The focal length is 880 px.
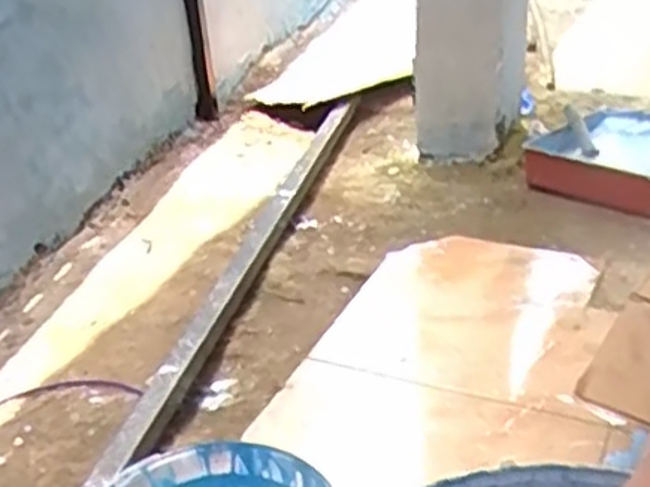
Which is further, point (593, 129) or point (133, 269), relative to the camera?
point (593, 129)

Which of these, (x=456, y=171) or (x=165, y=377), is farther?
(x=456, y=171)

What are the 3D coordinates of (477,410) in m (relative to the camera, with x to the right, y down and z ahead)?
(0.189, 0.207, 1.084)

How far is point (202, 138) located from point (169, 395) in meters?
0.999

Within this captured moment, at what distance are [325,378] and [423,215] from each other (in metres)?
0.500

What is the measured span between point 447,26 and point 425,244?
446 mm

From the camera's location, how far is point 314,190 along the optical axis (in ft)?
5.656

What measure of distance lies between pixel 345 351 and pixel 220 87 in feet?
3.678

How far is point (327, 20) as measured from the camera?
9.525ft

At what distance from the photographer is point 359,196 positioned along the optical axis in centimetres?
164.8

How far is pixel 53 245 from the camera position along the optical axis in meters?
1.445

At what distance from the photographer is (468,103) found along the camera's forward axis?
165.6cm

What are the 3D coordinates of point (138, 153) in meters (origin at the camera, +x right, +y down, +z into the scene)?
(-0.362, -0.176, 1.721)

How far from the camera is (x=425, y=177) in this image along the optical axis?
5.547 ft

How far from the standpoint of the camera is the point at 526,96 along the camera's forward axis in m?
1.944

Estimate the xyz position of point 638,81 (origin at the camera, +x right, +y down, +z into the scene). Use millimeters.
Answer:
(816, -422, 2257)

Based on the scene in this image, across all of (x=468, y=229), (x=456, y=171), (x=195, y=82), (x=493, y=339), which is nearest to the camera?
(x=493, y=339)

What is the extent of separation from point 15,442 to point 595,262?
86.8 cm

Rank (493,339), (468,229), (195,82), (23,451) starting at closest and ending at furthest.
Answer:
(23,451) < (493,339) < (468,229) < (195,82)

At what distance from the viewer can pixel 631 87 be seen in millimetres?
2225

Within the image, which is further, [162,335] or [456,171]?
[456,171]

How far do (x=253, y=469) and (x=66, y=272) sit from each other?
0.801 m

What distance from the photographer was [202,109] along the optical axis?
80.66 inches
